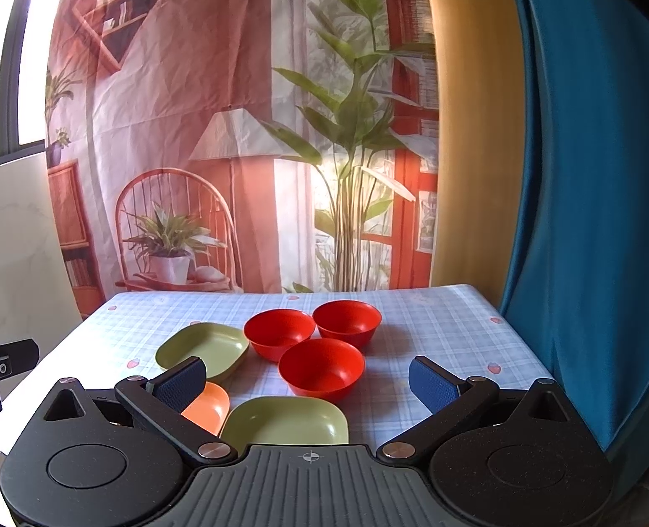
Of the two, the spot at 125,158 and the spot at 44,218, the one nearest the camera is the spot at 125,158.
The camera sees the spot at 107,311 at a depth of 66.7 centimetres.
Relative to the camera, the spot at 496,54 sits at a depth of 63.3 centimetres.
The distance from the camera to the spot at 514,251 is 76.6 centimetres.
The depth at the spot at 280,162 is 75.1 centimetres.
The z-distance from the camera to the spot at 199,97 is 69.6 centimetres.
